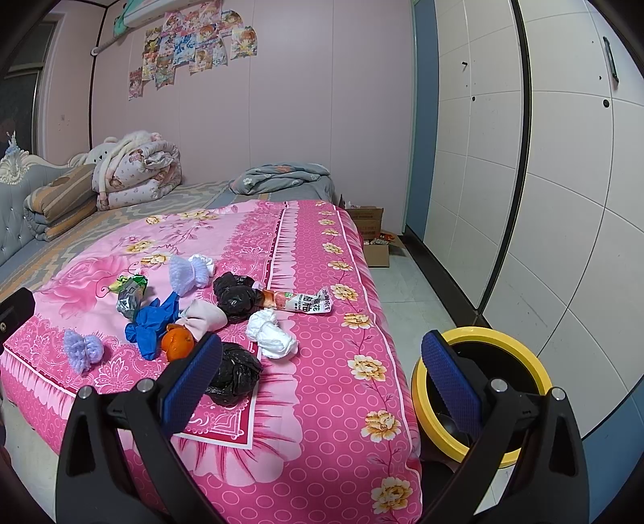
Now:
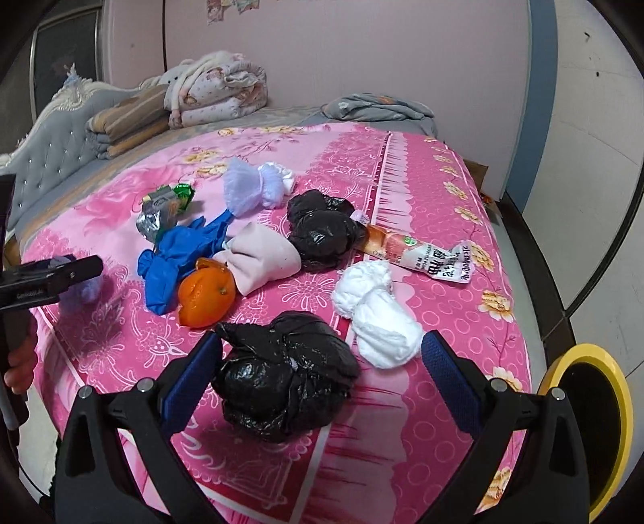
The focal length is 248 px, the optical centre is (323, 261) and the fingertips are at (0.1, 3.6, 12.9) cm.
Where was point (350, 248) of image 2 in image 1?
[253, 305]
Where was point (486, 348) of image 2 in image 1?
[347, 346]
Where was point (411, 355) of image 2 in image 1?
[287, 350]
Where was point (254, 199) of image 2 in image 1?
[191, 283]
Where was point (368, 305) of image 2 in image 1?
[263, 331]
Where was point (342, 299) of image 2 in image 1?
[250, 331]
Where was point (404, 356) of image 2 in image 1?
[282, 350]
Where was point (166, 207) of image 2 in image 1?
[136, 294]
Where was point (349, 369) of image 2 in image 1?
[257, 364]
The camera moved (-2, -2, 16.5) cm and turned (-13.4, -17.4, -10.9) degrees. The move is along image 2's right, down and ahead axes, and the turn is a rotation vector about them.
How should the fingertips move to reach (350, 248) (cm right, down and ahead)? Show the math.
Same point in image 1: (253, 305)
Lens distortion: too large to triangulate
Depth by eye ≈ 23.4 cm
Right of the camera = (x − centre x) × depth ÷ focal length = (350 − 323) × 23.4 ÷ 248 = 2.5 cm
Down from the camera = (y − centre y) × depth ÷ focal length = (248 − 261) × 23.4 ÷ 248 = -1.2 cm
Offset = (right, down, depth) − fingertips = (2.5, -1.2, 23.4) − (0.1, 3.6, 12.9) = (2.4, -4.8, 10.5) cm
Between the fingers? no
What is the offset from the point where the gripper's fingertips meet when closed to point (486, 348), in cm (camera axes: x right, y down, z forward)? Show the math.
Same point in image 1: (347, 346)
Lens distortion: too large to triangulate
Depth by eye ≈ 17.1 cm
Right of the camera ≈ 14.1 cm
Down from the camera ≈ 7.6 cm
Offset = (right, down, depth) − fingertips = (14.1, 7.6, 17.1) − (0.1, 3.6, 12.9) = (14.0, 4.0, 4.2) cm
Between the fingers? no
